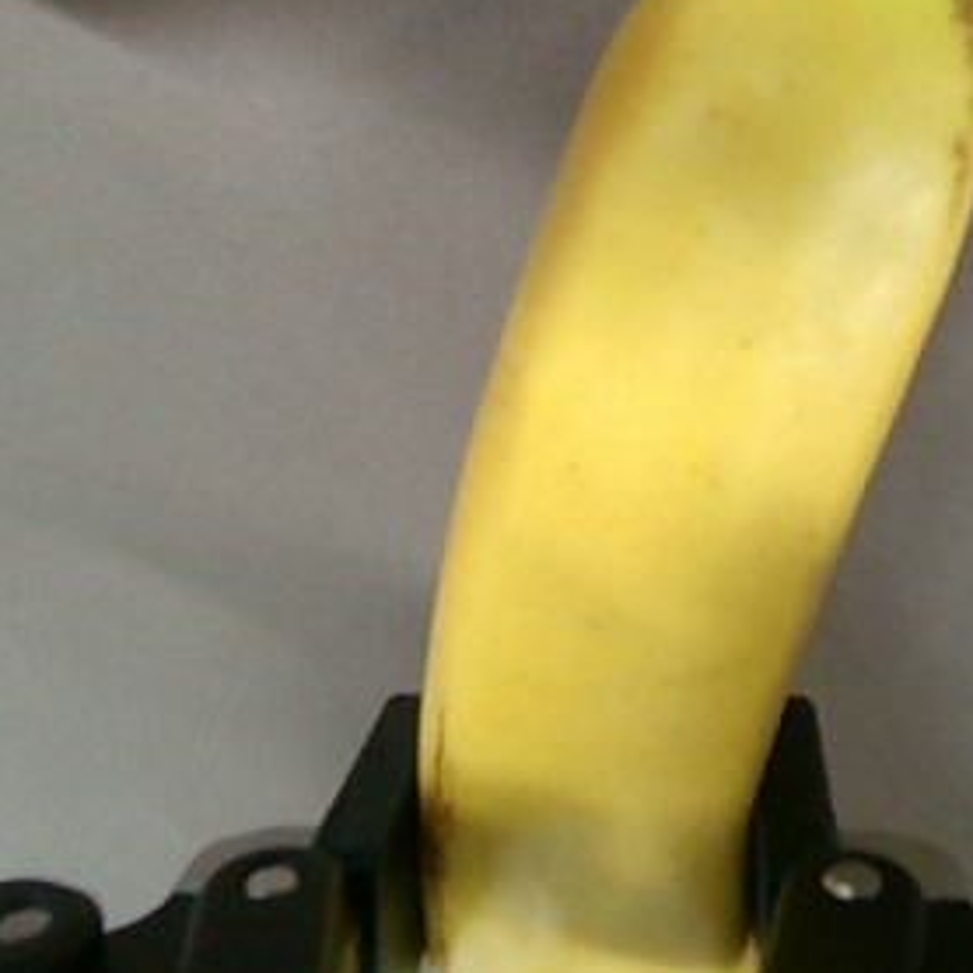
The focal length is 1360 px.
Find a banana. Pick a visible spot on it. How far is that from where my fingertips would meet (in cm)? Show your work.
Where the fingertips would meet: pixel (594, 821), depth ≈ 16.4 cm
Banana: pixel (764, 187), depth ≈ 10.7 cm
Ahead = object depth - fingertip depth = 10.7 - 16.4 = -5.7 cm
Right of the fingertips ≈ 1.7 cm
Down from the fingertips ≈ -7.2 cm
Straight-line distance = sqrt(ahead^2 + right^2 + down^2) = sqrt((-5.7)^2 + 1.7^2 + (-7.2)^2) = 9.3 cm
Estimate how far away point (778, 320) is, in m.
0.109
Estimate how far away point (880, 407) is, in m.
0.117
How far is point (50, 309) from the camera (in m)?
0.172
